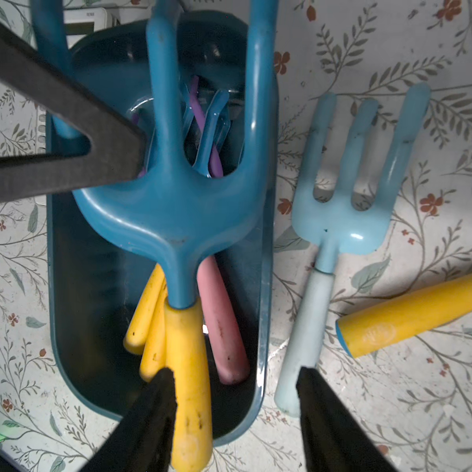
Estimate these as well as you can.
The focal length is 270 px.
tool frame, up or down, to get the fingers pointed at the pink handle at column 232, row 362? Down
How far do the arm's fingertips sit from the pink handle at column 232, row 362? Roughly 11.6 cm
